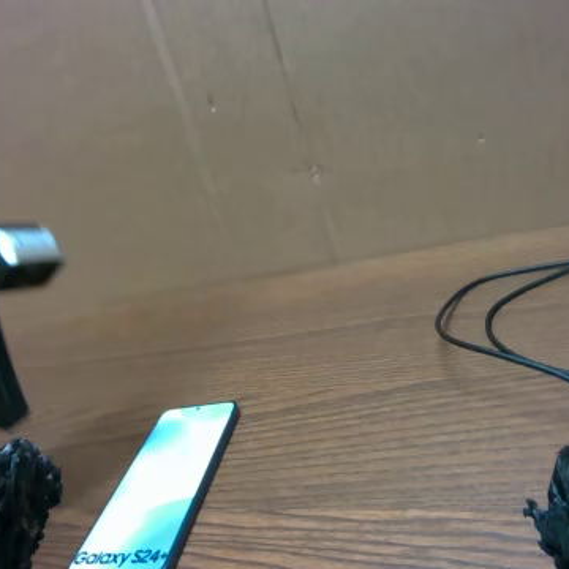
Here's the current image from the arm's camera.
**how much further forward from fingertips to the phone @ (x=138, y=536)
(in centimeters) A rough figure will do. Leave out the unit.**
16

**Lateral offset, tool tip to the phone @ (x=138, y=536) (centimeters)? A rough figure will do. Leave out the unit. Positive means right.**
-11

